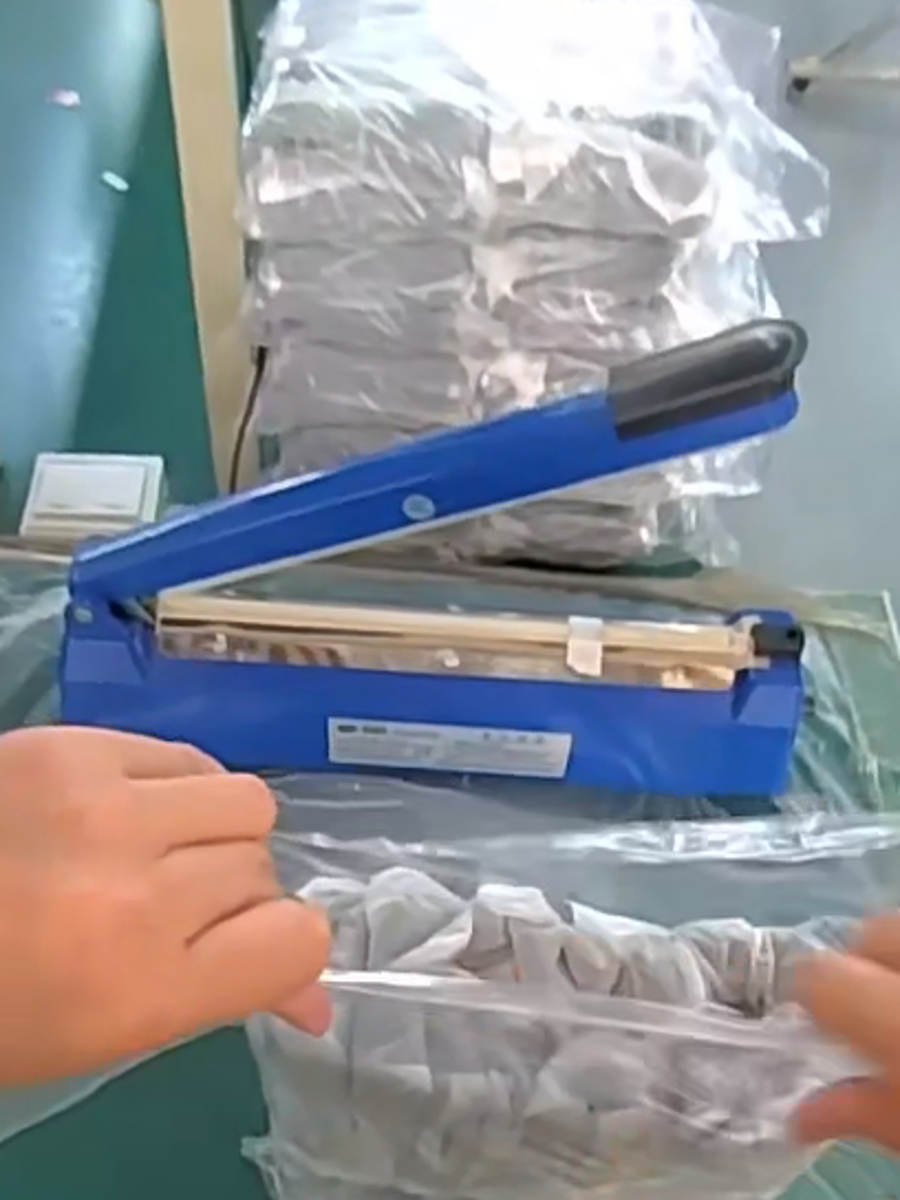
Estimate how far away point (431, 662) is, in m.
0.567
